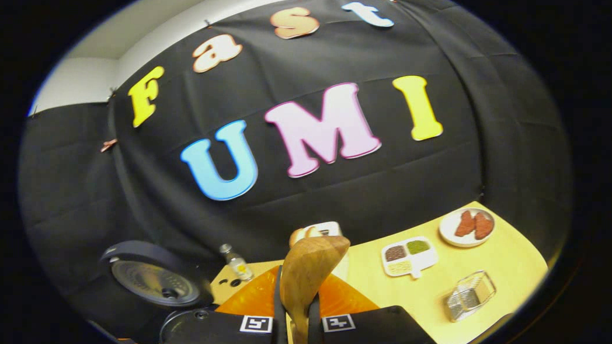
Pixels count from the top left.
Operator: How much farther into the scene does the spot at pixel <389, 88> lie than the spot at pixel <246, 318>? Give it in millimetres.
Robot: 580 mm
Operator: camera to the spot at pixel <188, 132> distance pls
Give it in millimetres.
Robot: 649 mm
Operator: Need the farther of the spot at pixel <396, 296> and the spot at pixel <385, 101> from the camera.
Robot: The spot at pixel <385, 101>
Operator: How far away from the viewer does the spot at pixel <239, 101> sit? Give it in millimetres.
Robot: 602 mm
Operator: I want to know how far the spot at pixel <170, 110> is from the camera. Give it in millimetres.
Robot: 623 mm
